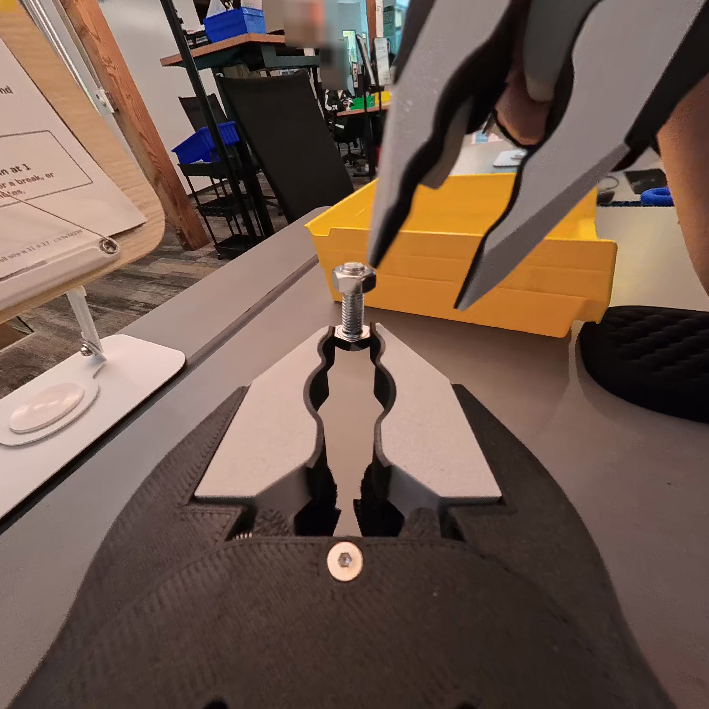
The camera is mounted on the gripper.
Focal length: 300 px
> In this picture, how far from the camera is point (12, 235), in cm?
About 20.3 centimetres.
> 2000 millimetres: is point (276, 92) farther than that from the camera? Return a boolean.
False
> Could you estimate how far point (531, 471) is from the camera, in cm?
About 6.9 centimetres.
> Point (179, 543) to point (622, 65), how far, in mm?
About 160 millimetres.
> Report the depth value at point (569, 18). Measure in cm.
About 10.0 centimetres.
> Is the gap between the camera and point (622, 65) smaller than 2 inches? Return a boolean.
False
